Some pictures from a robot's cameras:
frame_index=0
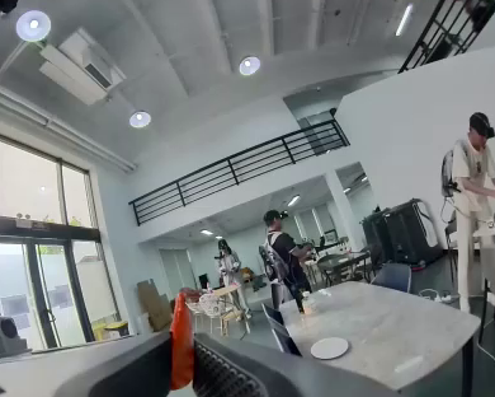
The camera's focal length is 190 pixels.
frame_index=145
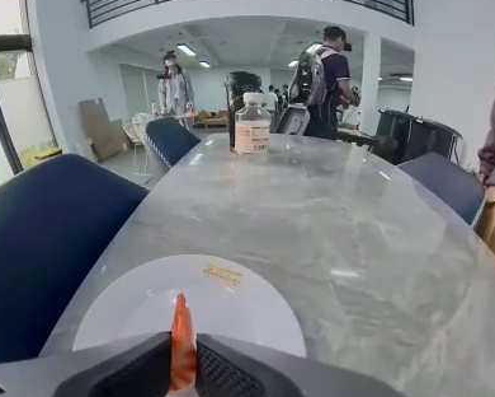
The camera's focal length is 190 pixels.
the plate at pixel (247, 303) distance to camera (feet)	0.4
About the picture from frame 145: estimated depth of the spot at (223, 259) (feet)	0.5
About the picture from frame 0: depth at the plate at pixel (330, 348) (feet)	2.1
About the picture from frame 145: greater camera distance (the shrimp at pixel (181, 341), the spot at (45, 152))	spot at (45, 152)
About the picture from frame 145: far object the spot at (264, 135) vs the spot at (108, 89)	spot at (108, 89)
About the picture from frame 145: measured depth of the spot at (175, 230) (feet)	0.7
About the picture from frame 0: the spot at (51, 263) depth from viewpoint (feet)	6.7
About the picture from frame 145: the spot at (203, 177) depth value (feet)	1.2
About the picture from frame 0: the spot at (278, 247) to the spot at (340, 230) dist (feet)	19.6
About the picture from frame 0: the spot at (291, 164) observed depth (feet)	16.3
